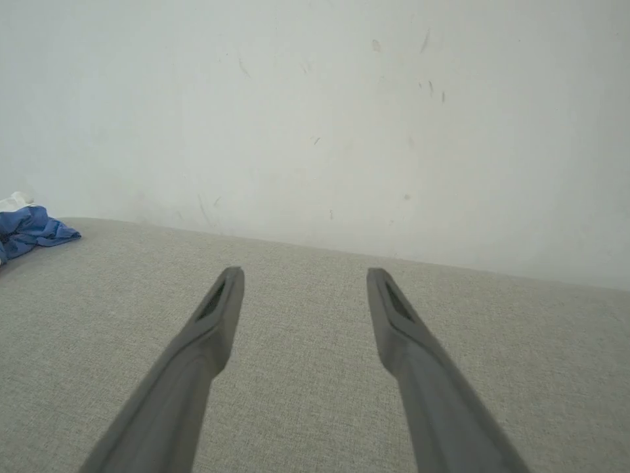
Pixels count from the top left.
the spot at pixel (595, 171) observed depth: 44 cm
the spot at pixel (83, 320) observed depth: 30 cm
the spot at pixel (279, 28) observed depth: 46 cm
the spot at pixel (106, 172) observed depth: 67 cm
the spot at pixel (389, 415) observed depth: 23 cm
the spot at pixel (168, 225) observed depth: 70 cm
